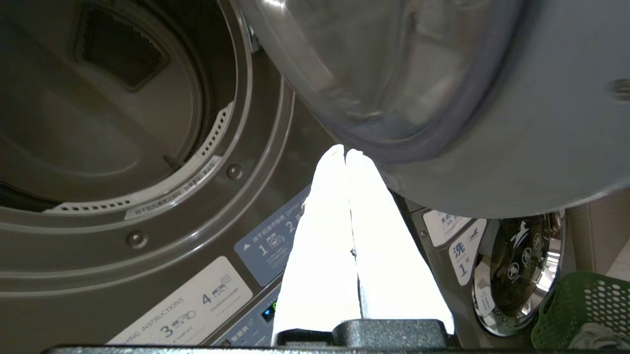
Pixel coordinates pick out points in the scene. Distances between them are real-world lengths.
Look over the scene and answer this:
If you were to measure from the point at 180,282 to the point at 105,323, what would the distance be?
99 millimetres

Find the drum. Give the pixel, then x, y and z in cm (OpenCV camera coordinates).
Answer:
[99, 99], at (-62.3, -23.2, 92.1)

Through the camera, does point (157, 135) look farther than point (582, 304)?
No

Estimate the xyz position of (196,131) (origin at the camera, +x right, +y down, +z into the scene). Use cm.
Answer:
(-39.0, -15.8, 105.4)

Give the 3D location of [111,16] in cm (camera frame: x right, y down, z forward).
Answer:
(-58.2, -46.4, 91.5)

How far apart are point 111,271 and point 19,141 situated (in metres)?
0.673

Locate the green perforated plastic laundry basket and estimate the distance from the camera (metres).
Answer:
[581, 305], 1.241 metres

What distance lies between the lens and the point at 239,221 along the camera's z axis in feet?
1.616

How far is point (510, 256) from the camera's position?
97.2 cm

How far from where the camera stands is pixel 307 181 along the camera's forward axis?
1.822 feet

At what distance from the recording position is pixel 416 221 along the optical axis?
0.748m

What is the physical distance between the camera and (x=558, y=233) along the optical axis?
44.20 inches

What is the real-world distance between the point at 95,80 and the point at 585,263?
1933 mm

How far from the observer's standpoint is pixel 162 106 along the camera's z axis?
100.5 centimetres

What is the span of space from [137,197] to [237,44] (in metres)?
0.270

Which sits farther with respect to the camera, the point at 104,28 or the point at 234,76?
the point at 104,28

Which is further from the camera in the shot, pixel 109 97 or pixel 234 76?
pixel 109 97

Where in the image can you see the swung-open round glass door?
(443, 99)

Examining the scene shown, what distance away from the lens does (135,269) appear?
1.404 feet

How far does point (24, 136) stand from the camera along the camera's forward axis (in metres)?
0.828
